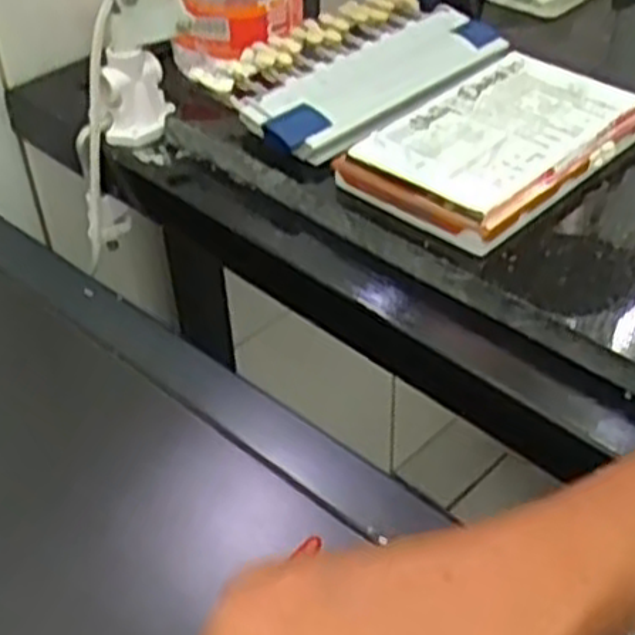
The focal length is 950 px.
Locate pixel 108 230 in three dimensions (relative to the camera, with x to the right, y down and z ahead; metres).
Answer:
(-0.129, -0.053, 0.590)

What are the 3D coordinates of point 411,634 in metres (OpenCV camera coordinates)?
(0.024, 0.081, 0.240)

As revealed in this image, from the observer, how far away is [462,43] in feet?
1.90

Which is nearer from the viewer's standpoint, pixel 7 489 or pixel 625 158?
pixel 625 158

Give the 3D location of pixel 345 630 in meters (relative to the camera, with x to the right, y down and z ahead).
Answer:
(0.007, 0.081, 0.242)

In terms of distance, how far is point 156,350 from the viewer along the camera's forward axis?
50.0 cm

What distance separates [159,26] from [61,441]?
246mm

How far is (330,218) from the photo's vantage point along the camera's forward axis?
488 mm

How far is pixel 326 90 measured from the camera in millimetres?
534

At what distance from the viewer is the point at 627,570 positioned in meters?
0.26

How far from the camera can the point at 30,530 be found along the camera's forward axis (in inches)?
22.39

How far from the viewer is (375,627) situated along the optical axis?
24.2cm

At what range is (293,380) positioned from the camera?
87.8cm

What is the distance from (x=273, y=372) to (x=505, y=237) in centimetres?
46.8

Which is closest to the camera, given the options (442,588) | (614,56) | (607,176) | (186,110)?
(442,588)

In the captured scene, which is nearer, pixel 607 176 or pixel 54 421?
pixel 607 176

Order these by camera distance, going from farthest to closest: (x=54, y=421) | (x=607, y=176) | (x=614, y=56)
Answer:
(x=614, y=56), (x=54, y=421), (x=607, y=176)

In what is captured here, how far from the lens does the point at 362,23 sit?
1.931ft

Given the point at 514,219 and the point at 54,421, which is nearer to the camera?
the point at 514,219

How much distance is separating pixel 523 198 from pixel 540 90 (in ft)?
0.30

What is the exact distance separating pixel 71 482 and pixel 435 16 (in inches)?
14.30

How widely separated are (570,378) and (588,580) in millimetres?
174

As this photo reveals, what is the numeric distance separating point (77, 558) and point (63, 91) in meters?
0.29
